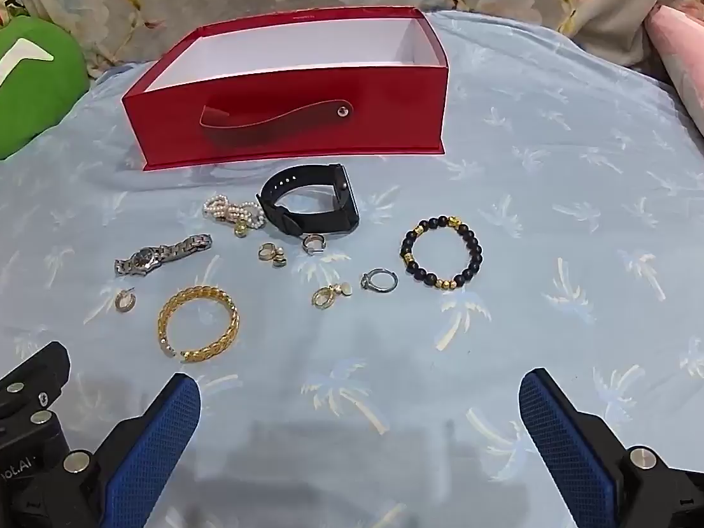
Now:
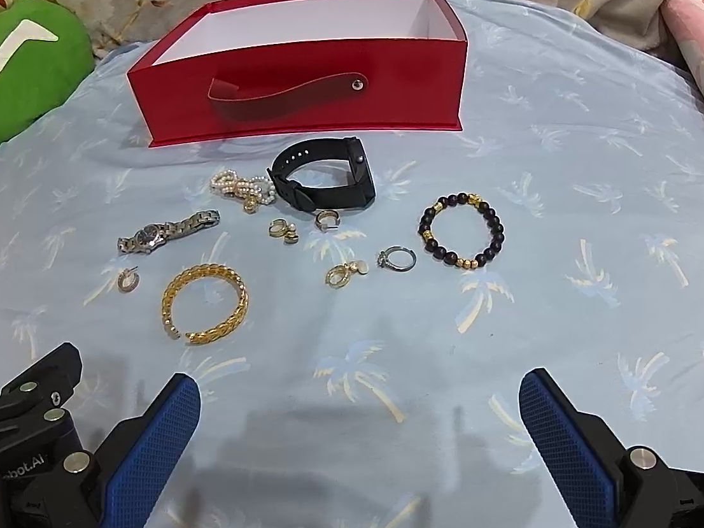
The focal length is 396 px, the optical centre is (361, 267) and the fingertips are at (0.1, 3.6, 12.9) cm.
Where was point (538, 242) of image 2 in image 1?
[516, 262]
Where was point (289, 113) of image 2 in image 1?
[278, 138]
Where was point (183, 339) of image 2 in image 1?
[179, 357]
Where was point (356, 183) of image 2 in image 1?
[341, 209]
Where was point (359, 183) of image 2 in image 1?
[343, 209]
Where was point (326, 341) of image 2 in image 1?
[313, 358]
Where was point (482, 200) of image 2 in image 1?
[461, 222]
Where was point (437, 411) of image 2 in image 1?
[421, 424]
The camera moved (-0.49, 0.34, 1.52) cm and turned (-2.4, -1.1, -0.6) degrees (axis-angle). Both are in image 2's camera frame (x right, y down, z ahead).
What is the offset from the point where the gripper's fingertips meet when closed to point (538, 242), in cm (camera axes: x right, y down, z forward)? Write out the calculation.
Same point in image 1: (516, 262)
Lens distortion: too large to triangulate
Depth by eye ≈ 26.4 cm
Right of the camera ≈ 12.7 cm
Down from the camera ≈ -1.8 cm
From the fingertips = (right, down, depth) - fingertips = (12.7, -1.8, 26.4) - (0.1, 3.6, 12.9) = (12.6, -5.4, 13.5) cm
Between the fingers? no
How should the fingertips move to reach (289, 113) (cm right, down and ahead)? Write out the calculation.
Same point in image 1: (278, 138)
Lens distortion: small
With the camera's turn undone = (278, 138) rotated by (2.4, 1.1, 0.6) degrees = (286, 119)
Shift in y = 119 - 113 = 6 px, too small to triangulate
Depth by eye ≈ 32.6 cm
Right of the camera ≈ -6.4 cm
Down from the camera ≈ -13.6 cm
From the fingertips = (right, down, depth) - fingertips = (-6.4, -13.6, 32.6) - (0.1, 3.6, 12.9) = (-6.5, -17.2, 19.7) cm
Between the fingers? no
